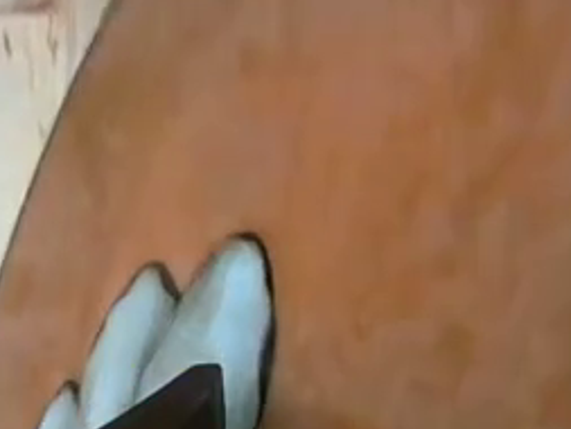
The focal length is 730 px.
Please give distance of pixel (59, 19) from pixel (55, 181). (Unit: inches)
8.0

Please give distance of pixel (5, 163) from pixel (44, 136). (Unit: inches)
0.8

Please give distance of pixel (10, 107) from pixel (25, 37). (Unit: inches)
1.7

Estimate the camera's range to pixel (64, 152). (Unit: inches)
7.3

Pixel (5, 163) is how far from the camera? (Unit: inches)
12.3

